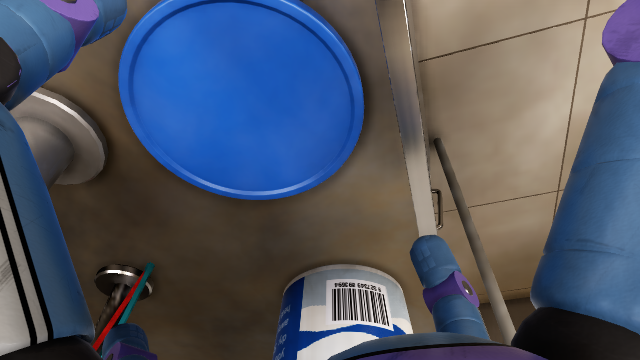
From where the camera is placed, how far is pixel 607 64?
101.1cm

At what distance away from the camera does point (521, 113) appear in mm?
1113

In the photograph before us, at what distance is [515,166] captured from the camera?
124.5 centimetres

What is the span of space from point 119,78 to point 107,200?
0.106 m

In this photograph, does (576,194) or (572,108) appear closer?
(576,194)

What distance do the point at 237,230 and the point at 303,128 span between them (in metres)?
0.108

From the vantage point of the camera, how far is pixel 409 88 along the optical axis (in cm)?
20.3

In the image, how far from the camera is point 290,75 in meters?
0.192

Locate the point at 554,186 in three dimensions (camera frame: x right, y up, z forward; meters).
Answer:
(0.795, -0.022, 1.301)

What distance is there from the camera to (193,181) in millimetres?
237

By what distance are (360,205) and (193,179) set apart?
110 millimetres

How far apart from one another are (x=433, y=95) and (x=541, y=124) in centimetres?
35.0

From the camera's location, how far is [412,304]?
347 mm

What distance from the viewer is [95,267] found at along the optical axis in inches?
12.36

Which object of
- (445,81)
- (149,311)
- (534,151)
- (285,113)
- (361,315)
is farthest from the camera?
(534,151)

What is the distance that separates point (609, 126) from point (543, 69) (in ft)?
3.745

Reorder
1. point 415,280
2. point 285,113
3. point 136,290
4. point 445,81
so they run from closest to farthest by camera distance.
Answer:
point 285,113 < point 136,290 < point 415,280 < point 445,81

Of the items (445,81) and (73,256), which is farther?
(445,81)

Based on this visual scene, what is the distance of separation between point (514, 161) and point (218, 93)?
4.049 feet

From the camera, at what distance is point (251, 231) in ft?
0.925

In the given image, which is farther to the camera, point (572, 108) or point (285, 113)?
point (572, 108)

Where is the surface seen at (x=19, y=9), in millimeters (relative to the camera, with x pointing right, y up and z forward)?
(-65, 37, 83)

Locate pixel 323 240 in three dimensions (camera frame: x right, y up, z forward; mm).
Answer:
(3, -45, 288)
